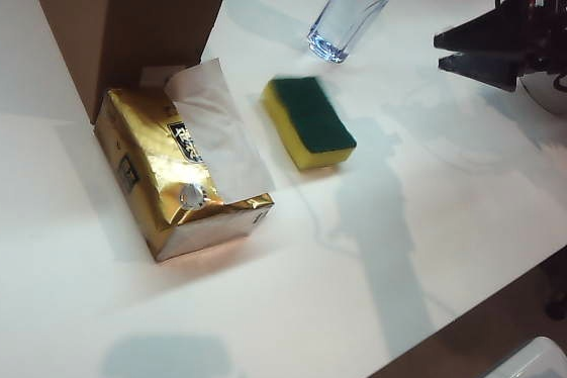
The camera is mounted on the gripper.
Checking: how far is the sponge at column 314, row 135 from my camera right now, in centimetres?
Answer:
About 49.1 cm from the camera.
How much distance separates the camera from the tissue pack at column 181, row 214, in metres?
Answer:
It's about 0.343 m away.
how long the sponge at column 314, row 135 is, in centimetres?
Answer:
About 10.9 cm, I think.
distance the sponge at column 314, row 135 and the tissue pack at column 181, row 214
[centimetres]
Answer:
They're about 21.3 cm apart.
